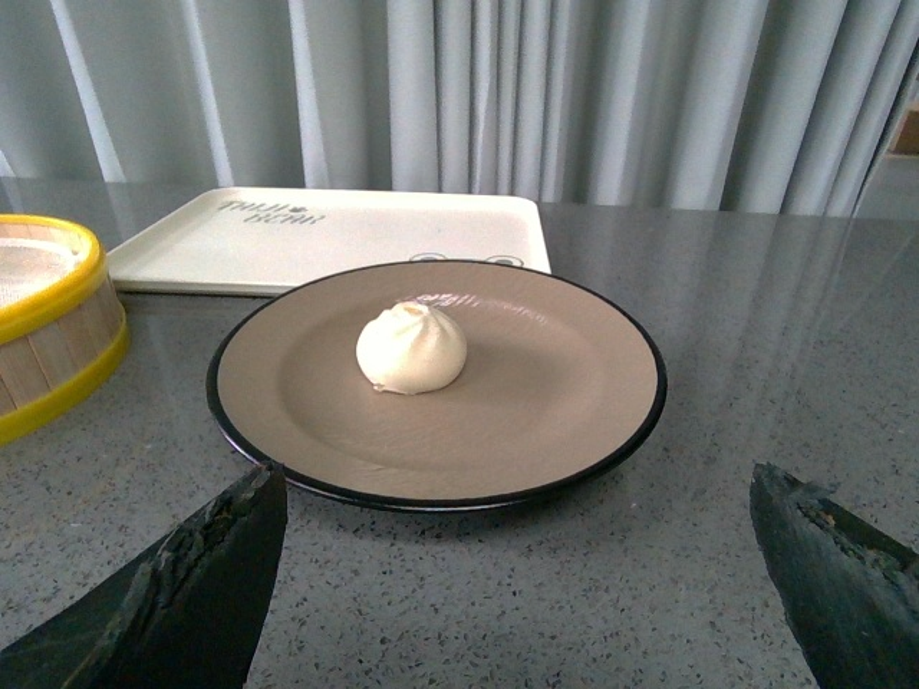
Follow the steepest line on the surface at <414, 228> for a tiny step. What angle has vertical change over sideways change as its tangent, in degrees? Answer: 1 degree
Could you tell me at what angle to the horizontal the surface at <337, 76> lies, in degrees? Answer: 86 degrees
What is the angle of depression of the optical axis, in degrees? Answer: 29 degrees
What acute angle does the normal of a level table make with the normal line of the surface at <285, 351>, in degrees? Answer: 31 degrees
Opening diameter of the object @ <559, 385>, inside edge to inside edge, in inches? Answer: 8 in
